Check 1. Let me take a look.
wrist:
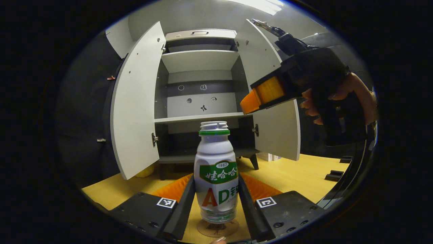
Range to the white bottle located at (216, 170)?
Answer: That's 0.105 m.
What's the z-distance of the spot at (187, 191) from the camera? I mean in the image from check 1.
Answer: The camera is 0.091 m from the spot at (187, 191).
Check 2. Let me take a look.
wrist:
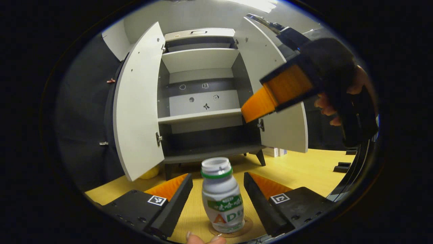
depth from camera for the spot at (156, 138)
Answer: Estimated at 0.401 m.
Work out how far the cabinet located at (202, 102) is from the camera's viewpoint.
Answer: Around 0.726 m.
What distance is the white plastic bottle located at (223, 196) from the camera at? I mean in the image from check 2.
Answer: Looks like 0.108 m.
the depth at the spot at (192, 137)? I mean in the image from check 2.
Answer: I'd say 0.709 m.
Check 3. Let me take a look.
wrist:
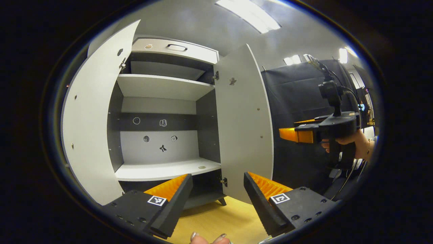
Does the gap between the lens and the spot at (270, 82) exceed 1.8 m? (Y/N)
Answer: N
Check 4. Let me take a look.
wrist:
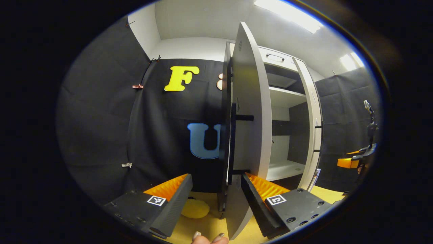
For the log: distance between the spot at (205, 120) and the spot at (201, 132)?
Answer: They're about 0.109 m apart.
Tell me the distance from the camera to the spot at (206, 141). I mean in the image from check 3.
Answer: It's 0.608 m away.
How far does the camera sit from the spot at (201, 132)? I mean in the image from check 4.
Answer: Depth: 0.842 m.
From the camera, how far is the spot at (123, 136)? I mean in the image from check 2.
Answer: The spot at (123, 136) sits about 0.197 m away.
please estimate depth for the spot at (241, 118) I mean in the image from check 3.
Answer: Roughly 0.378 m.
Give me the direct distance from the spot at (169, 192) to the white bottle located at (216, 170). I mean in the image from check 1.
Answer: Looks like 0.059 m.
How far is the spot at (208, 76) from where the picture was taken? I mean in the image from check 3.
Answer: I'd say 0.589 m.
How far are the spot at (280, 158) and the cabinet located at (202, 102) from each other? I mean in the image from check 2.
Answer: Approximately 0.658 m.
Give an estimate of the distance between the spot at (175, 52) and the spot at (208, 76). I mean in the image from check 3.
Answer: Estimated: 0.262 m.
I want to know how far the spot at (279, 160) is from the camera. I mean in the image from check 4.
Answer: About 0.639 m.
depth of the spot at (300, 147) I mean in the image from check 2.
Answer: Its depth is about 0.259 m.
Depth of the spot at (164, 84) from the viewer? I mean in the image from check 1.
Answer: It's 0.627 m away.
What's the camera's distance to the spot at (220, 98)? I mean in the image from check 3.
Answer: Estimated at 0.484 m.
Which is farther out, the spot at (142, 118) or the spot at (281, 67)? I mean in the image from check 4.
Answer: Farther: the spot at (142, 118)
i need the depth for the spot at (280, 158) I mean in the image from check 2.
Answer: It's roughly 0.536 m from the lens.
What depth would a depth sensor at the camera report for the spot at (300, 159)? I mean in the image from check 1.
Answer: It's about 0.495 m away.
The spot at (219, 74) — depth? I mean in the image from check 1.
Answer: 0.752 m or so.
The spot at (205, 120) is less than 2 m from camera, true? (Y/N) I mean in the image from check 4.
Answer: Y
